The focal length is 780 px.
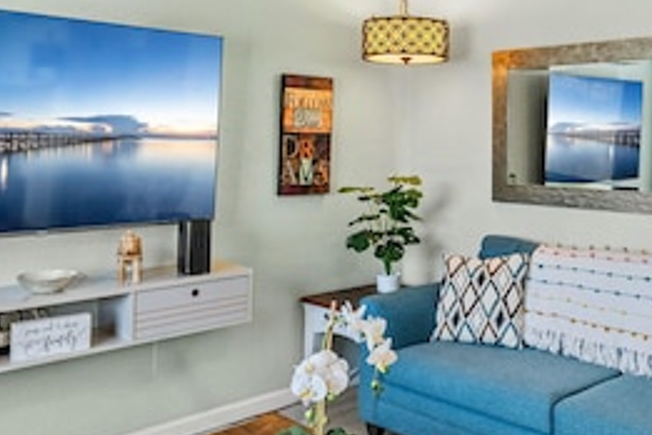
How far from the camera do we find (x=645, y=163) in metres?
3.53

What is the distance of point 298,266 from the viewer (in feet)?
14.3

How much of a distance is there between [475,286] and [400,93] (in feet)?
5.04

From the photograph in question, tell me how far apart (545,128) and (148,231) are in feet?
6.63

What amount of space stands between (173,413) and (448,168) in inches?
75.3

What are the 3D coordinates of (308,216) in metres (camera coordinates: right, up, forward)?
(-0.08, 0.02, 4.39)

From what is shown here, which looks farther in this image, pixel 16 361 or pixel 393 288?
pixel 393 288

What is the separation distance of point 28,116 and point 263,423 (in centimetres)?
157

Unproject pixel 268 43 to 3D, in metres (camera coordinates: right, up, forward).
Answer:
(-0.29, 0.92, 4.11)

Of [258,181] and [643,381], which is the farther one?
[258,181]

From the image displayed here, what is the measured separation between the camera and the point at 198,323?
3.67m

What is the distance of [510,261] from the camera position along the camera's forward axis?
370 centimetres

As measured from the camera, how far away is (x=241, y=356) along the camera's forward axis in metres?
4.19

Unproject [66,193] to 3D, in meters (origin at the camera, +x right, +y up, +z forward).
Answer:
(-1.05, 0.12, 3.45)

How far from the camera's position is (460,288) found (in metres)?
3.72

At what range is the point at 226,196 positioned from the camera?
13.3ft

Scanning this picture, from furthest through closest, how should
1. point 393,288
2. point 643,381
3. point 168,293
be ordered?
point 393,288, point 168,293, point 643,381

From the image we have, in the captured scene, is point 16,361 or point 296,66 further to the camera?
point 296,66

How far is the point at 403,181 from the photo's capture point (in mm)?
4309

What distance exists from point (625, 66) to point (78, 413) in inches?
116

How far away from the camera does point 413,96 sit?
15.4ft

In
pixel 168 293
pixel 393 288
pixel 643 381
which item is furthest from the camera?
pixel 393 288

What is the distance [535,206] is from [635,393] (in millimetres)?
1379
